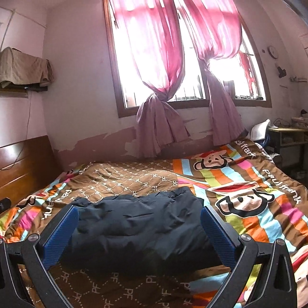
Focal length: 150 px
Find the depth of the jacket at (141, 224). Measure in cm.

~34.0 centimetres.

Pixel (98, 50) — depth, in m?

~1.174 metres.

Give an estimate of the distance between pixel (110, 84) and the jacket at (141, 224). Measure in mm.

~1332 millimetres.

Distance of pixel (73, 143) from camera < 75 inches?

Yes.

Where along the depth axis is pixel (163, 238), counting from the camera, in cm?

~30.8 centimetres.

